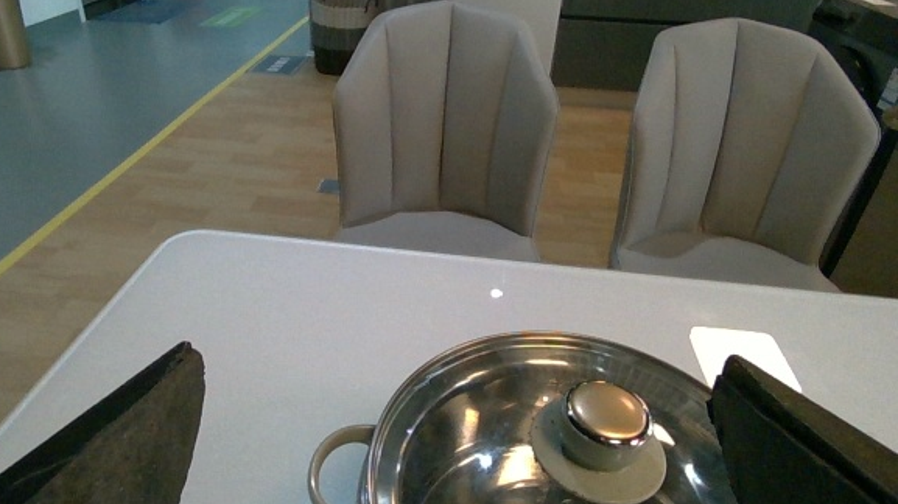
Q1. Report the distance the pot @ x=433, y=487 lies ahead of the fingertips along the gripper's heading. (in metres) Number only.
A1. 0.194

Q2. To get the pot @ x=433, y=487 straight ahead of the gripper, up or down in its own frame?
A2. down

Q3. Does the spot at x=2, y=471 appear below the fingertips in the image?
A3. yes

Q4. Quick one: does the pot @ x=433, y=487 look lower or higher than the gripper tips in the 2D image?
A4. lower

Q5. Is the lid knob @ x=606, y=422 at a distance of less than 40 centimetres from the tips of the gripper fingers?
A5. yes

